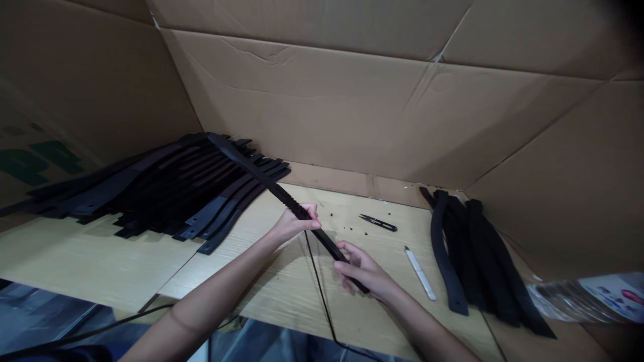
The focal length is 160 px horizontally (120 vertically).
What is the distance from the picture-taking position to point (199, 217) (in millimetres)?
356

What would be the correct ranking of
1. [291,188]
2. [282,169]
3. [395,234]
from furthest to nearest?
[282,169]
[291,188]
[395,234]

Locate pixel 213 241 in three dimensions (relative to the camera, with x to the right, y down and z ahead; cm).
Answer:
(-22.1, 16.3, 32.7)

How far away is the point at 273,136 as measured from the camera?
0.592 m

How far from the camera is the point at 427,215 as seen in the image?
0.483m

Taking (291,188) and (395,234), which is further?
(291,188)

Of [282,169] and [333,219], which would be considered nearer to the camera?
[333,219]

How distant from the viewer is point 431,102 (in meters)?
0.431

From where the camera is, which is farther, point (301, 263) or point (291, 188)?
point (291, 188)

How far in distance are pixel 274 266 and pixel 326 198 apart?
261 mm

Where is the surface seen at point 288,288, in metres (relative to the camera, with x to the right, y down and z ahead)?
(-0.056, 0.249, 0.277)

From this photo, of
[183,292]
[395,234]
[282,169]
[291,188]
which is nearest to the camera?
[183,292]

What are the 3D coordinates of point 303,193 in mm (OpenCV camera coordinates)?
(-53, 48, 501)

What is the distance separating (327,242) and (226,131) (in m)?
0.639

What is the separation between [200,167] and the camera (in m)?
0.411

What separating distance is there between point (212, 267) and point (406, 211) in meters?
0.517

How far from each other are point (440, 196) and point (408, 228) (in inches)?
8.25

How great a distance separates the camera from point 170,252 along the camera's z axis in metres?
0.308

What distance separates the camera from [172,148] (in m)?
0.403

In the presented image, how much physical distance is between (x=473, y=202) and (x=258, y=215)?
659mm

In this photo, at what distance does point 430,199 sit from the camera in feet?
1.797

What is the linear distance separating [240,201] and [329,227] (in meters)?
0.250

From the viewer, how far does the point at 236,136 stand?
61.2 centimetres
